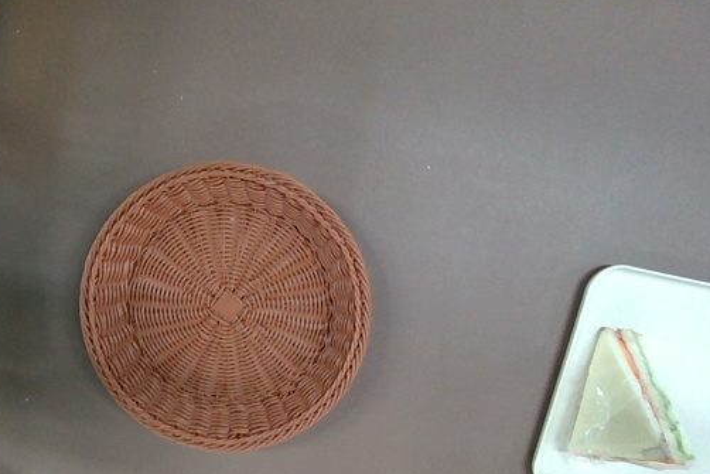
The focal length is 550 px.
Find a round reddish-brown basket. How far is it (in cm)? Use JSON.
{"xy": [227, 287], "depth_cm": 58.9}
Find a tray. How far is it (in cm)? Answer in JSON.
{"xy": [676, 310], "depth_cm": 58.7}
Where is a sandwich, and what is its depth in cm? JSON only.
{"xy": [627, 422], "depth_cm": 55.1}
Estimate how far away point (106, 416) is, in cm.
63.1
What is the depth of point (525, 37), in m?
0.55
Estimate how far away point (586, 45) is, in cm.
54.9
